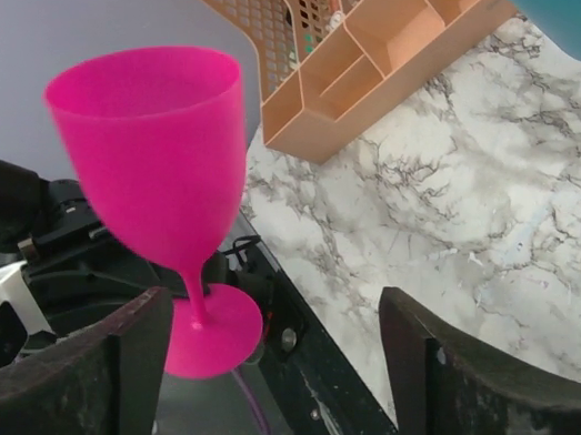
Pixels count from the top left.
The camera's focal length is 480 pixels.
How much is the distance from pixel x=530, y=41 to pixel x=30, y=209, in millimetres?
441 millimetres.

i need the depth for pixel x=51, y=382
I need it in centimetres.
8 centimetres.

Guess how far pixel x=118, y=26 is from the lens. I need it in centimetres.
70 centimetres.

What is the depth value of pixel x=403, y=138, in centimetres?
53 centimetres.

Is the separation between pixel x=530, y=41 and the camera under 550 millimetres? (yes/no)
Yes.

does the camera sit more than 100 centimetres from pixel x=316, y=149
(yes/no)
No.

